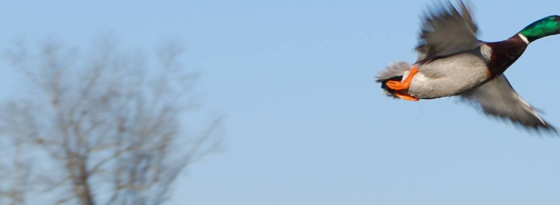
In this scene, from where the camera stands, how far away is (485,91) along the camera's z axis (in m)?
11.1

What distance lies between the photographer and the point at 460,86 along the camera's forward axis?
9.81m

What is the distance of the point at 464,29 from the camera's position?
9483 millimetres

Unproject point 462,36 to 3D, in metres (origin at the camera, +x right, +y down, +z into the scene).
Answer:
(1.26, -0.45, 9.58)

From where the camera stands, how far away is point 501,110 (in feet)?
37.0

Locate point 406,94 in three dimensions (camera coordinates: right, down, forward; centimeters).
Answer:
(89, -5, 985)

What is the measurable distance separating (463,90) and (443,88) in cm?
20

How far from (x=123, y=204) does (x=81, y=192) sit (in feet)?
1.99

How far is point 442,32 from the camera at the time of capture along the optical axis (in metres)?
9.55

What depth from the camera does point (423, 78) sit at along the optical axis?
9.74 m

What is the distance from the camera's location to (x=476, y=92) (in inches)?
441

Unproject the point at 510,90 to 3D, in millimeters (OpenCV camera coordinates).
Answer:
(1838, -99, 11078)

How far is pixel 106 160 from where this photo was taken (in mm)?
19881

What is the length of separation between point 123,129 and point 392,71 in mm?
10961

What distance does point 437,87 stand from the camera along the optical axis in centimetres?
976

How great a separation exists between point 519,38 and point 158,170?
10.5 metres

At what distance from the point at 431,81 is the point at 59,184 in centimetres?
1072

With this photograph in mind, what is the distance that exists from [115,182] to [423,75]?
10.7 meters
